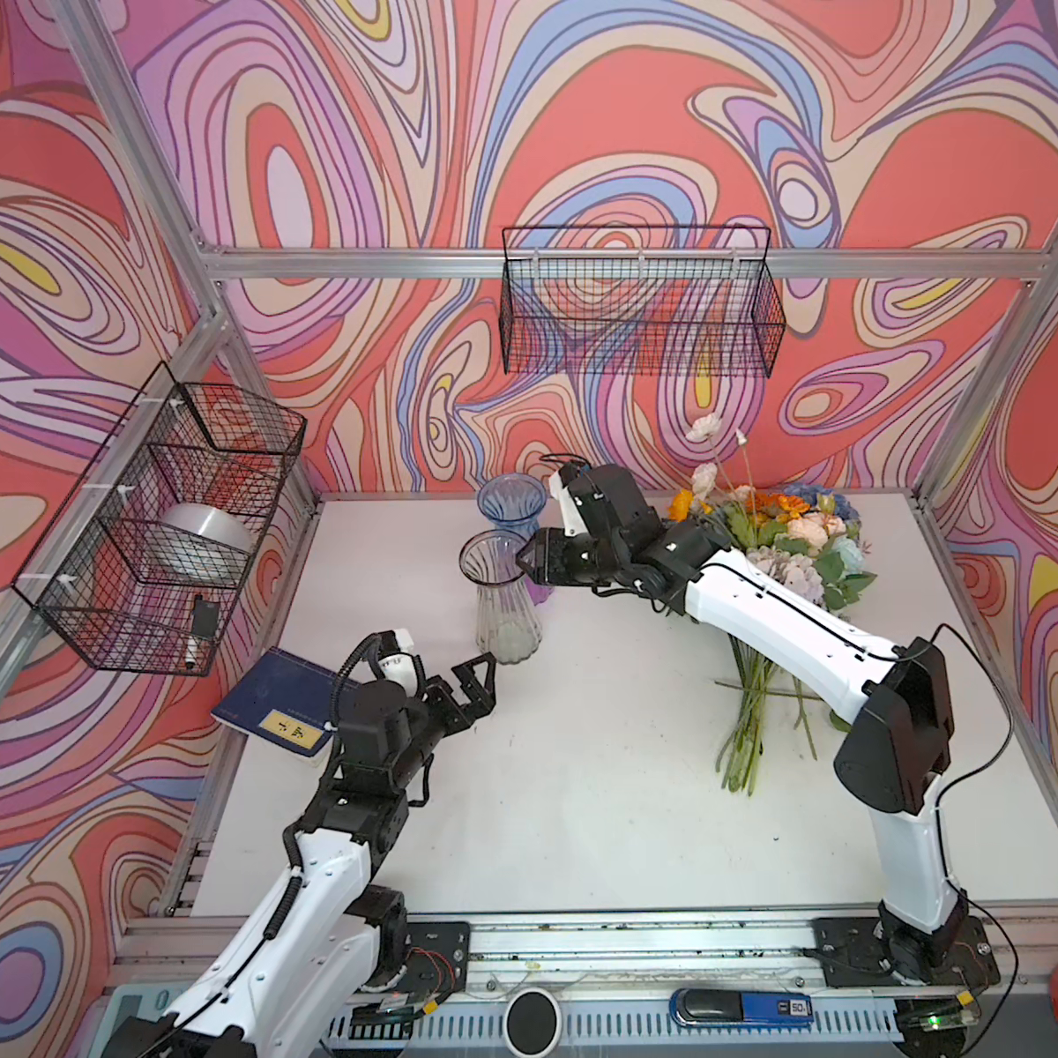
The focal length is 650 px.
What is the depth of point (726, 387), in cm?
112.0
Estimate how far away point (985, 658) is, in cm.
107.1
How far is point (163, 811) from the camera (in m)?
0.835
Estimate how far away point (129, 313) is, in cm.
79.6
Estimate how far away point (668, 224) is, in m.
0.924
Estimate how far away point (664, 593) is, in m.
0.618
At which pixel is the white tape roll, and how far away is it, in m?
(205, 544), 0.712 m
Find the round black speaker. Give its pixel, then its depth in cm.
(532, 1019), 66.3 cm
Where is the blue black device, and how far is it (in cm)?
(695, 1009), 66.5 cm
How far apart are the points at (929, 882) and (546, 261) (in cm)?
86.4
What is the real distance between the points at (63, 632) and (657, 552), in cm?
59.3
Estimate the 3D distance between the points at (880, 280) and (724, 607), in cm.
69.6
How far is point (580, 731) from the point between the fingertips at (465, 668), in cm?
20.8
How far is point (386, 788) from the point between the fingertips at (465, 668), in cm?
22.2
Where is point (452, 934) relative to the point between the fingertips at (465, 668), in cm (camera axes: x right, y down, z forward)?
0.2, 29.5, -8.5
